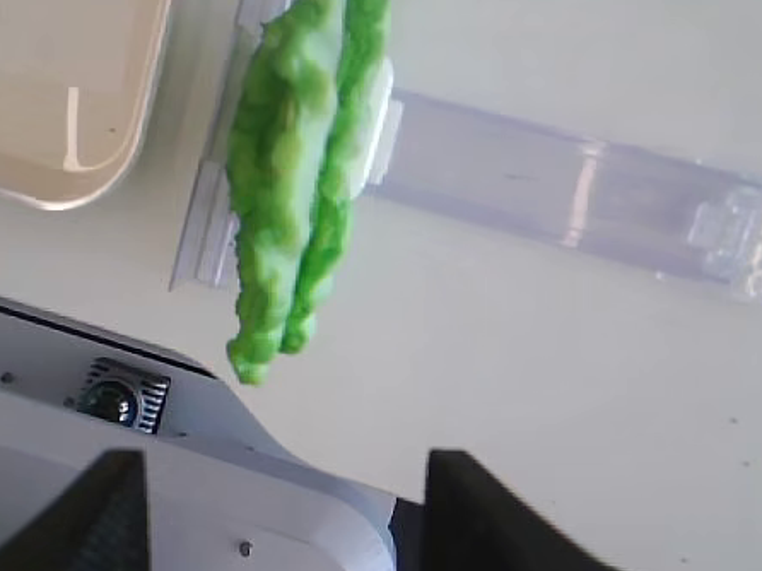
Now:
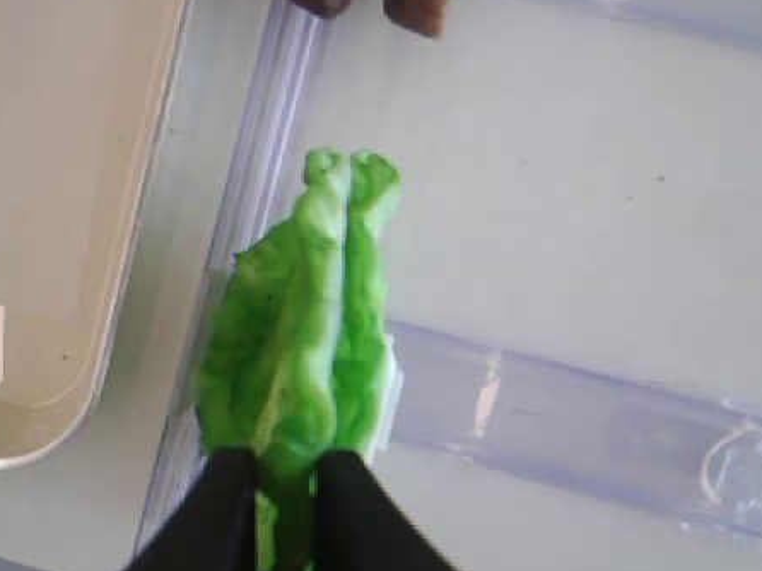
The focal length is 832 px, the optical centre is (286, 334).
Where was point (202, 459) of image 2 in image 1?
[231, 224]
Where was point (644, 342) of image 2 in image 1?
[627, 106]
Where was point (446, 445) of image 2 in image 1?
[448, 206]
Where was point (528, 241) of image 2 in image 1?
[524, 15]
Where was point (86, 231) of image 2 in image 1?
[131, 13]
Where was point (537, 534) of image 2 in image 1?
[527, 286]
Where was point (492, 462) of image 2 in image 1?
[488, 221]
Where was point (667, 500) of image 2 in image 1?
[644, 252]
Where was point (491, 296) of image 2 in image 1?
[490, 67]
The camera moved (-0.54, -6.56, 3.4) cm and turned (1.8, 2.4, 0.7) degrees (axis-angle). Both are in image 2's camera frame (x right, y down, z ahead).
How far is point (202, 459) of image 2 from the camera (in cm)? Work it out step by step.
Match in image 1: (231, 224)
Lens distortion: small
With the camera's turn undone = (231, 224) rotated by (-1.8, -2.4, -0.7) degrees = (195, 251)
Shift in y = 251 − 459 = -208 px
Pixels from centre = 251 − 334 = -83 px
Depth = (focal length × move down − pixels from centre × move ahead) / shift = (832 × (-6.56) − (-83) × 3.4) / (-208) = (-5457.92 − (-282.2)) / (-208) = -5175.72 / (-208) = 24.9 cm
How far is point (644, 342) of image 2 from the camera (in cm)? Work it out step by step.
Match in image 1: (627, 106)
Lens distortion: small
With the camera's turn undone = (627, 106) rotated by (-1.8, -2.4, -0.7) degrees = (582, 133)
Shift in y = 133 − 342 = -209 px
Pixels from centre = 133 − 334 = -201 px
Depth = (focal length × move down − pixels from centre × move ahead) / shift = (832 × (-6.56) − (-201) × 3.4) / (-209) = (-5457.92 − (-683.4)) / (-209) = -4774.52 / (-209) = 22.8 cm
